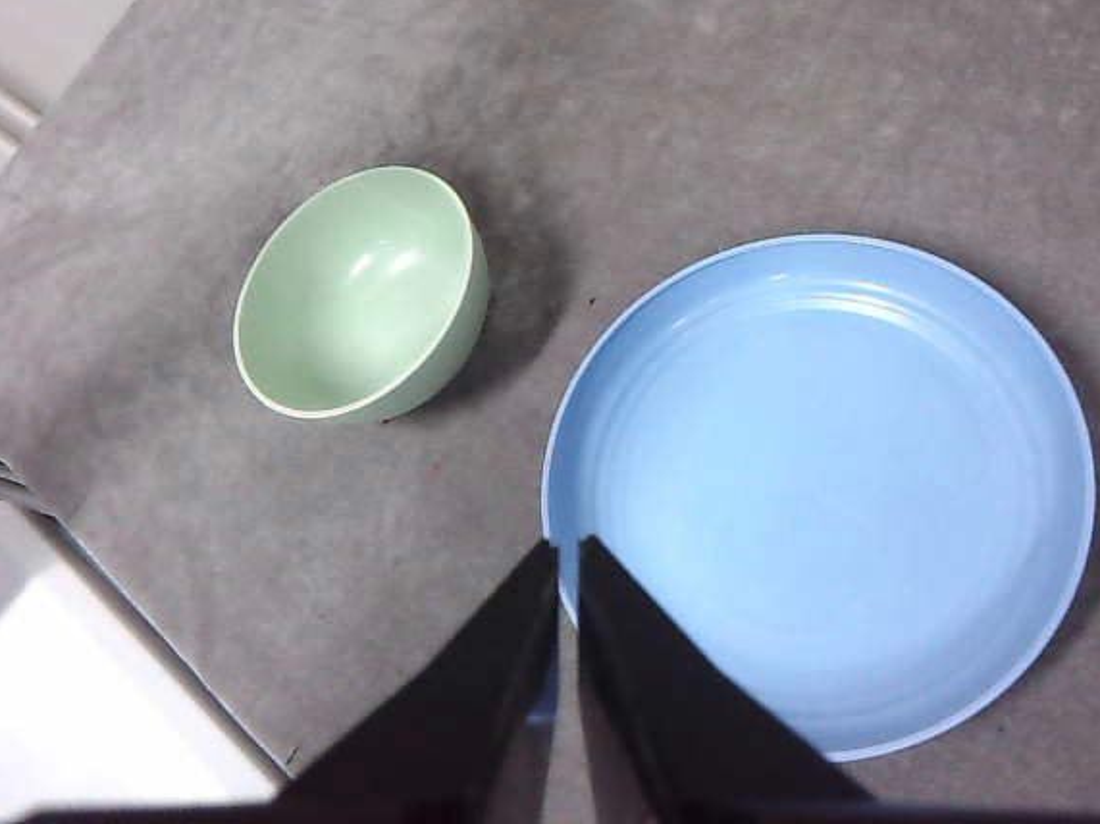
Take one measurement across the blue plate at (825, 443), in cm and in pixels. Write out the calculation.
Actual size ≈ 19.6 cm
Edges: (595, 347), (1065, 607)
Apparent size = √((1065 − 595)² + (607 − 347)²) = 537 px
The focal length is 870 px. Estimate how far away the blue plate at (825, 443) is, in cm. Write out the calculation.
Distance from the camera = focal length × actual size / apparent size = 870 × 19.6 / 537 = 31.8 cm
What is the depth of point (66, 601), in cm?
48.6
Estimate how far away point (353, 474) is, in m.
0.439
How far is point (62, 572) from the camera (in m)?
0.498
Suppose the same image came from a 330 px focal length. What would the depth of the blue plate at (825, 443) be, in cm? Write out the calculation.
Distance from the camera = focal length × actual size / apparent size = 330 × 19.6 / 537 = 12.0 cm
